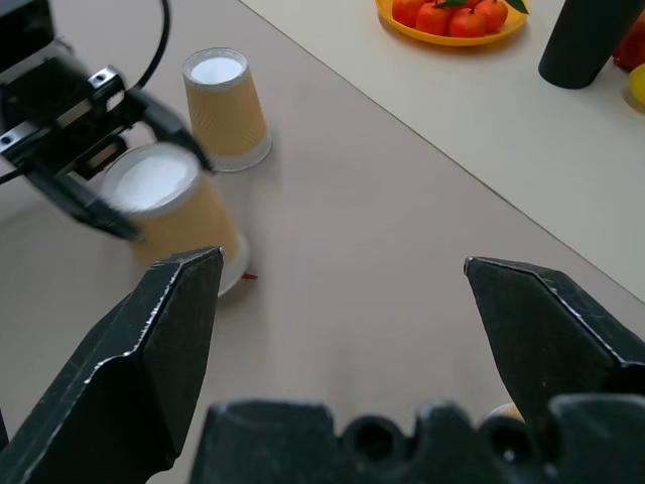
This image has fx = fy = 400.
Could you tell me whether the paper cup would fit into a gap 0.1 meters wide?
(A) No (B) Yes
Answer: (B)
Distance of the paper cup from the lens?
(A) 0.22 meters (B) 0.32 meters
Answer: (B)
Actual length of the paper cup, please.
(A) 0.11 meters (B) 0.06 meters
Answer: (A)
